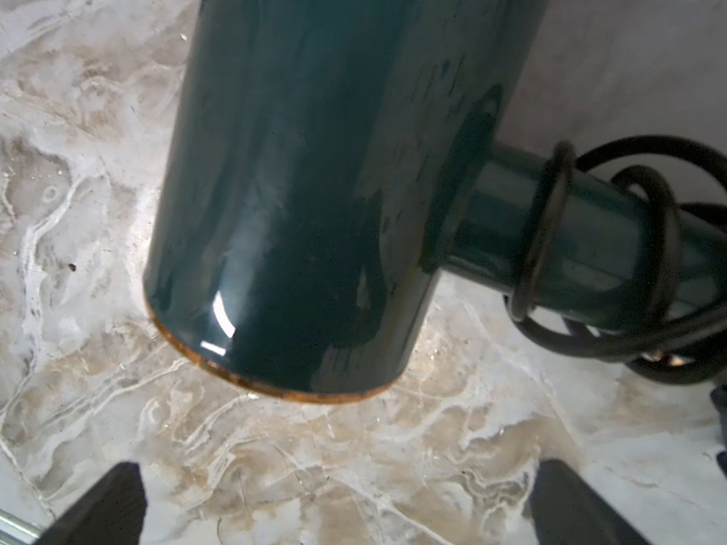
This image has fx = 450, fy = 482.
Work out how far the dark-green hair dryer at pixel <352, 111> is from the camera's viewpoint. 7.9 centimeters
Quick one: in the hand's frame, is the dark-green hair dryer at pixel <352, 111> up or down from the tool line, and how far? 7.0 centimeters up
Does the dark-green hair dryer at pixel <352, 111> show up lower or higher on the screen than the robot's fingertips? higher
